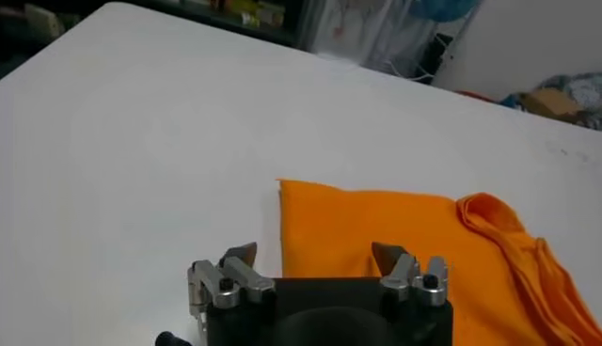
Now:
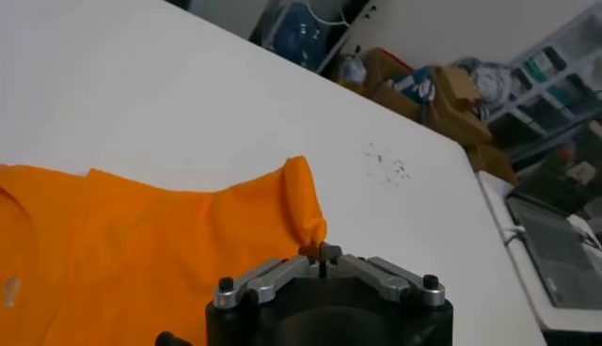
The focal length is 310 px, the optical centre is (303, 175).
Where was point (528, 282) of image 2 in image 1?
out of view
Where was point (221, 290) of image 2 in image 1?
on the gripper
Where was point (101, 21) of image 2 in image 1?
[353, 85]
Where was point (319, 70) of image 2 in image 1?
hidden
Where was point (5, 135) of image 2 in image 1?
[364, 150]
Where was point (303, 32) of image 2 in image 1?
hidden
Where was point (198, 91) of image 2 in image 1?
[425, 117]
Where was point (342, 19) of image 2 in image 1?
[425, 72]
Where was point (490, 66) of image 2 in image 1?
[583, 77]
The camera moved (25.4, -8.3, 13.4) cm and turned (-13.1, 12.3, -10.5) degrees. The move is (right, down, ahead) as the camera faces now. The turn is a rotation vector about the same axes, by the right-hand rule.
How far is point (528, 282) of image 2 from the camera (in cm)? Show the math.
Match in image 1: out of view, so can't triangulate
Depth: about 62.5 cm
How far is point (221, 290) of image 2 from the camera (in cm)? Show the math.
Match in image 1: it moves with the camera, so can't triangulate
Depth: about 15.4 cm
